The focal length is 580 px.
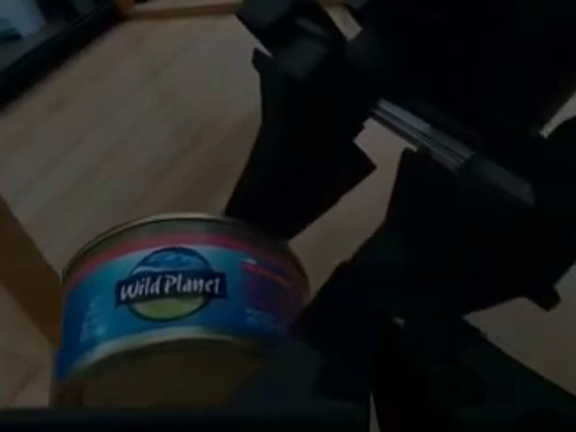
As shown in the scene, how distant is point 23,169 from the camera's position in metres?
0.405

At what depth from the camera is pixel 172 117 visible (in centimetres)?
41.0

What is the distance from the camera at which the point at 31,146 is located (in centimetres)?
42.8

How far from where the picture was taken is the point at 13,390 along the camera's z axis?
255 mm

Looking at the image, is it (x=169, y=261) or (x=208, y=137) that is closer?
(x=169, y=261)

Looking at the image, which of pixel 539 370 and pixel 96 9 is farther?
pixel 96 9

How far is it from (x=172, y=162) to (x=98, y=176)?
0.050 meters

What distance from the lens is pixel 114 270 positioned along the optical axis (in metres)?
0.166

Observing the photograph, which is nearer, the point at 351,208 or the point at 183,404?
the point at 183,404

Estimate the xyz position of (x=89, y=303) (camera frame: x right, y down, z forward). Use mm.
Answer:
(-55, 24, 164)

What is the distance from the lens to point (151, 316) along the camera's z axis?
154 mm

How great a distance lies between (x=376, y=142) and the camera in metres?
0.326

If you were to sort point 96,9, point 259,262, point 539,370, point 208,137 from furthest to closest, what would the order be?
point 96,9
point 208,137
point 539,370
point 259,262

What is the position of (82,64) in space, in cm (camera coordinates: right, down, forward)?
(-18.7, -13.9, 53.0)

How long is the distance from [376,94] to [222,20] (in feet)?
1.315

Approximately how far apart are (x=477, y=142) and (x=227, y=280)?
0.077 metres

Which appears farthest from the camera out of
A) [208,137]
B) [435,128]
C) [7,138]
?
[7,138]

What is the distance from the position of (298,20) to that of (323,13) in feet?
0.042

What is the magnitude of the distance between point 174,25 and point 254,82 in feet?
0.583

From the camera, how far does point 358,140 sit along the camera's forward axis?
1.093 feet

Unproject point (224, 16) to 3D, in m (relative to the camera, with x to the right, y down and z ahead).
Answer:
(-0.059, -0.188, 0.536)

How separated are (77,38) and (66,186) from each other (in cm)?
26.1

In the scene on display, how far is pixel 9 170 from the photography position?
40.8 centimetres
